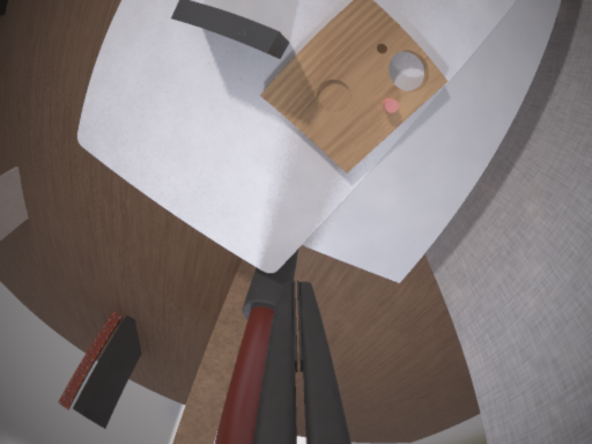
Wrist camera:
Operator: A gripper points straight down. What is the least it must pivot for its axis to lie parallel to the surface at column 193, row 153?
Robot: ~90 deg
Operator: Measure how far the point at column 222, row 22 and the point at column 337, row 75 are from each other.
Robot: ~13.7 centimeters
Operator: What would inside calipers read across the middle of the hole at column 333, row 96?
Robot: ~3.9 centimeters
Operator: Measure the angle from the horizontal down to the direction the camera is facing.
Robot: ~58 deg
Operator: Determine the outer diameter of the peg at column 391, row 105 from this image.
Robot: ~1.6 centimeters
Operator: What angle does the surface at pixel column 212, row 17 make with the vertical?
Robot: ~90 deg
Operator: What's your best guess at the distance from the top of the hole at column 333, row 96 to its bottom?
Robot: ~0.4 centimeters
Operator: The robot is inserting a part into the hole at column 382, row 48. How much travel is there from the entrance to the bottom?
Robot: ~0.8 centimeters
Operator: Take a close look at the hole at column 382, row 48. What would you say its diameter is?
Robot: ~1.3 centimeters
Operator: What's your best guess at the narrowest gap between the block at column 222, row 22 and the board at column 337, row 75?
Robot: ~1.3 centimeters
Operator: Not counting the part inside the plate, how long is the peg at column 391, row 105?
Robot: ~1.3 centimeters
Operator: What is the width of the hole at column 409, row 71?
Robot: ~5.0 centimeters
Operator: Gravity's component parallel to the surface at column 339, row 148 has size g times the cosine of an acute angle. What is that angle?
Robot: ~90 deg
